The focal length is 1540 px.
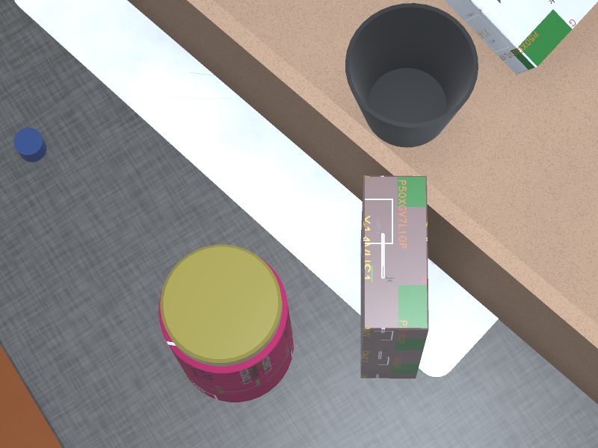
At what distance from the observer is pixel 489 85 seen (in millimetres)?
1126

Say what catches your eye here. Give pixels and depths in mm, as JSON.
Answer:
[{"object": "cup", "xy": [410, 72], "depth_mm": 1126}, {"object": "box", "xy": [393, 276], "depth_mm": 913}]

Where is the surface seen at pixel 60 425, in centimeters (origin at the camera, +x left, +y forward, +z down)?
(16.6, 107.1, 14.1)

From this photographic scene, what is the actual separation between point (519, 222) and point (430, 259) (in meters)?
0.07

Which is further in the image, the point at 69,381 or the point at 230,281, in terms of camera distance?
the point at 69,381

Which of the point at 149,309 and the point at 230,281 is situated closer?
the point at 230,281

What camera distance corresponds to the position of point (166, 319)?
3.092 feet

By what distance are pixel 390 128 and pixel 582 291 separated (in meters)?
0.18

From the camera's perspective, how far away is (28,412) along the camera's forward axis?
2.02 m

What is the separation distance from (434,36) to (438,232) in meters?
0.15

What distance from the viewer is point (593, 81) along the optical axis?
1124 mm

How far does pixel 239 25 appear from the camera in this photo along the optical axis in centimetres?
101.8

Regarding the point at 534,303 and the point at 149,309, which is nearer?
the point at 534,303

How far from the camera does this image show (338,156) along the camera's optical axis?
1054 mm

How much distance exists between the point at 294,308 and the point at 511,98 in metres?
0.22

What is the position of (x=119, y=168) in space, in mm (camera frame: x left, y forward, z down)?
(130, 1120, -41)

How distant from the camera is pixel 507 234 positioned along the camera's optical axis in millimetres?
1096

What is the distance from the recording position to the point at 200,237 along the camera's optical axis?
3.623 feet
